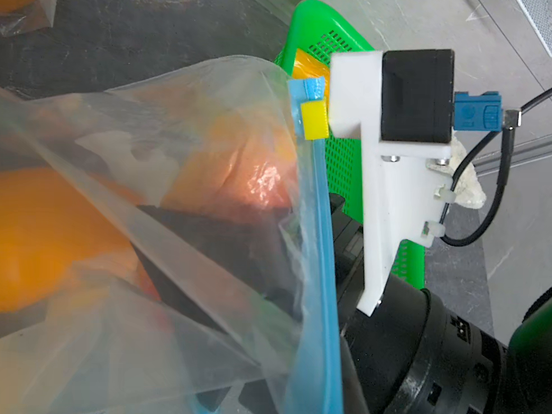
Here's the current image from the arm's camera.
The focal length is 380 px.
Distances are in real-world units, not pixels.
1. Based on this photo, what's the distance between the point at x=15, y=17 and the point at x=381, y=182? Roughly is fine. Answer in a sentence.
I get 12 inches.
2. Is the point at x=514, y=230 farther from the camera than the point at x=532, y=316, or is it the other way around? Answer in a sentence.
I think the point at x=514, y=230.
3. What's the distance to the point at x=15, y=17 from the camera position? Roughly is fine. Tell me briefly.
About 11 inches from the camera.
